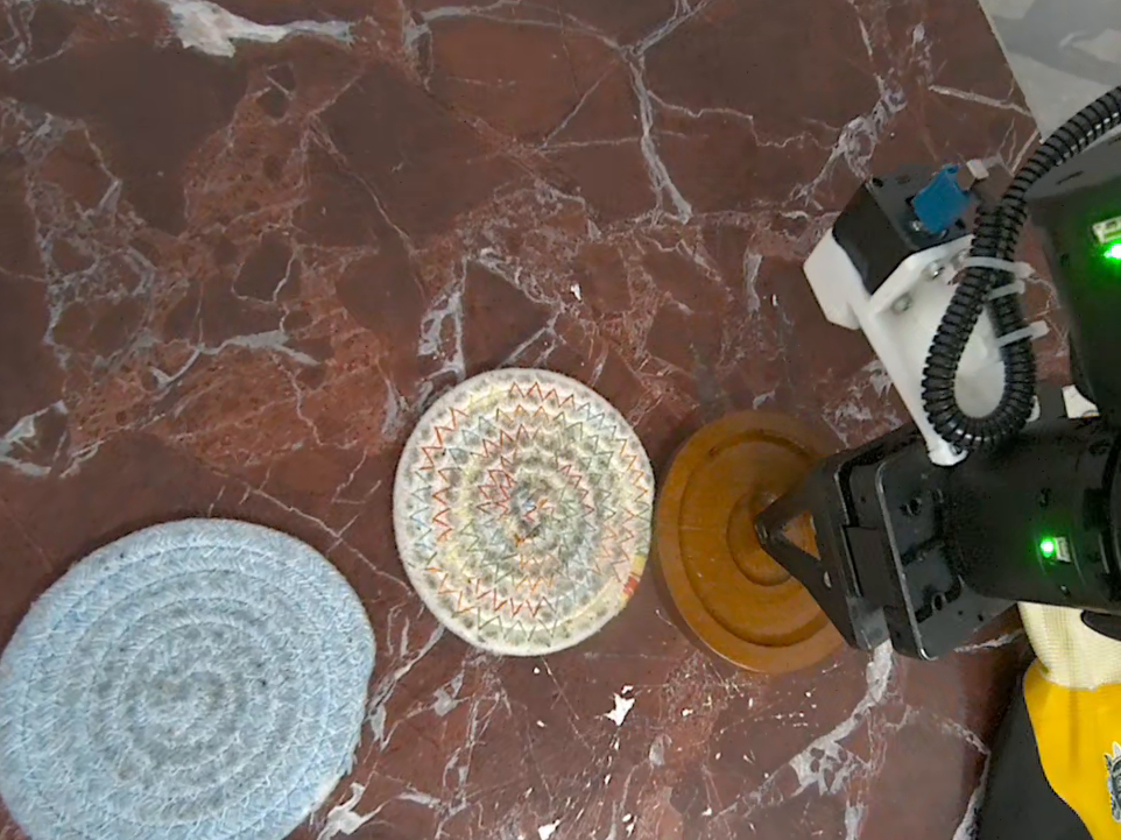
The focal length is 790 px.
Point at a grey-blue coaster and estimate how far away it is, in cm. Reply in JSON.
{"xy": [182, 677], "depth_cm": 25.3}
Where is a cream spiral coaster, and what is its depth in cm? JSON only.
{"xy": [523, 473], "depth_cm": 31.0}
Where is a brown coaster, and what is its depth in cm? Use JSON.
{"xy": [748, 454], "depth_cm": 35.0}
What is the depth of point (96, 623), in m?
0.25
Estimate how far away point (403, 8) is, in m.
0.33
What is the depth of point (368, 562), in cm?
28.8
